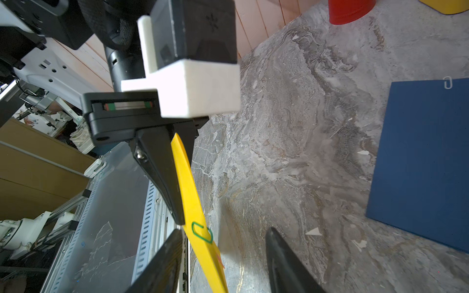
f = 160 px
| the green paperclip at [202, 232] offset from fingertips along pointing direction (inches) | 0.5 |
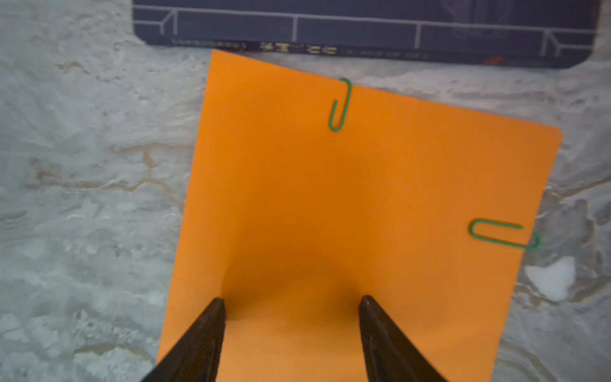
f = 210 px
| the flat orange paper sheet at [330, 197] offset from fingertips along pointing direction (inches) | 0.7 |
